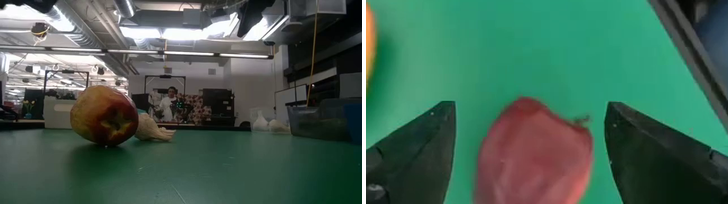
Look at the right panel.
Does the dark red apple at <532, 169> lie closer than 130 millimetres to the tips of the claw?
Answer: Yes.
